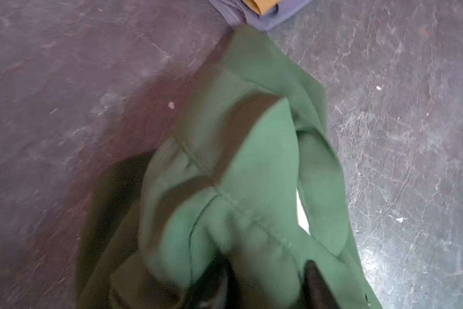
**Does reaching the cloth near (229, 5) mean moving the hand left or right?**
Left

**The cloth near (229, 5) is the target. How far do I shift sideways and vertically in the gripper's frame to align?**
43 millimetres to the left / 86 millimetres up

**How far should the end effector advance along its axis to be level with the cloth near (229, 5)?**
257 millimetres

